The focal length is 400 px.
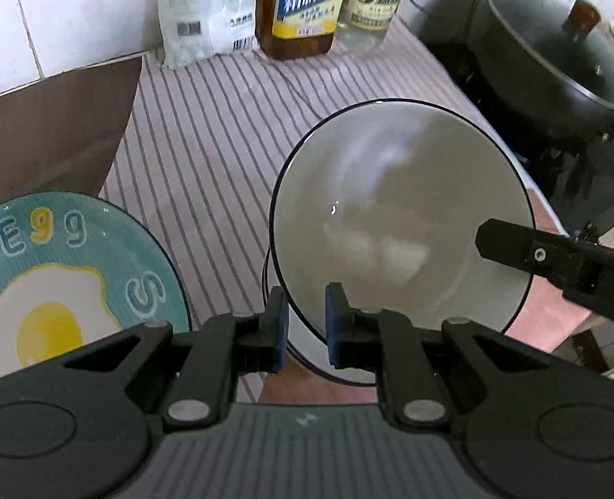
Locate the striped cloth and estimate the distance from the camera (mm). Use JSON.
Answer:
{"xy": [214, 138], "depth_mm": 338}

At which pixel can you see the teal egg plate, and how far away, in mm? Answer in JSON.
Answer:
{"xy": [52, 267], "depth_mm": 243}

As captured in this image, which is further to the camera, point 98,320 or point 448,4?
point 448,4

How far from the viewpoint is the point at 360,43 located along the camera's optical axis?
0.419 meters

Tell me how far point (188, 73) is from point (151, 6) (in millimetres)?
86

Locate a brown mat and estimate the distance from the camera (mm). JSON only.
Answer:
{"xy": [4, 138], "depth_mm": 297}

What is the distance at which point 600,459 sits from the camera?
43mm

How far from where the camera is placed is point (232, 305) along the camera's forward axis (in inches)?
11.15

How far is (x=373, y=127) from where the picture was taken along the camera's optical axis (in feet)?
0.602

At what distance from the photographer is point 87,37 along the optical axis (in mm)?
329

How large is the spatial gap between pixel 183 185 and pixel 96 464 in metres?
0.289

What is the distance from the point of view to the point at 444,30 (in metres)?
0.546

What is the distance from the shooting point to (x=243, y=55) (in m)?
0.394

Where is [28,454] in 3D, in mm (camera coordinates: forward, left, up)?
(45, 42, -33)

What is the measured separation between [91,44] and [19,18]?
0.090 meters

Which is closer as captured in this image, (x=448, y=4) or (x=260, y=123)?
(x=260, y=123)

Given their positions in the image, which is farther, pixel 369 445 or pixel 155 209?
pixel 155 209

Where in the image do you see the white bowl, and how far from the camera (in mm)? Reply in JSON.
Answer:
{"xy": [402, 213], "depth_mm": 205}

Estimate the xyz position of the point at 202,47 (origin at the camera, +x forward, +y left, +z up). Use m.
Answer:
(0.349, 0.103, 0.196)

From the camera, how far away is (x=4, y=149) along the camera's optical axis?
0.293 metres

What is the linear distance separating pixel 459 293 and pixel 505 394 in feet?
0.433
